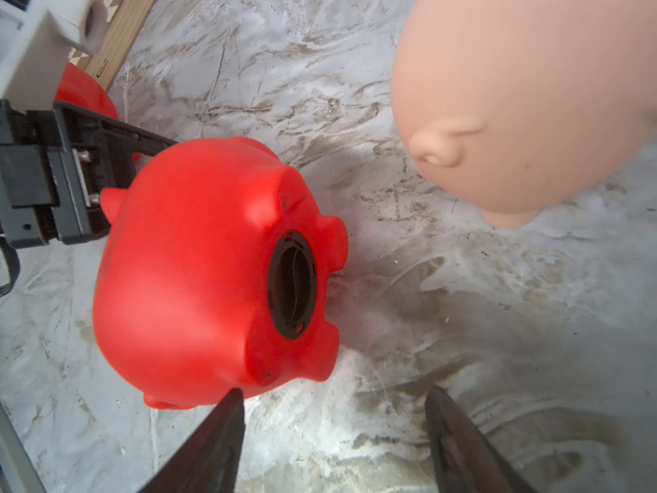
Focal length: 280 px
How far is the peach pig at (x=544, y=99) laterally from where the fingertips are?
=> 5.8 cm to the right
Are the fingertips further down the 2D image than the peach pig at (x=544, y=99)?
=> yes
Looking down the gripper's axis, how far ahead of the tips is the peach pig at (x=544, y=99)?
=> 2.5 cm
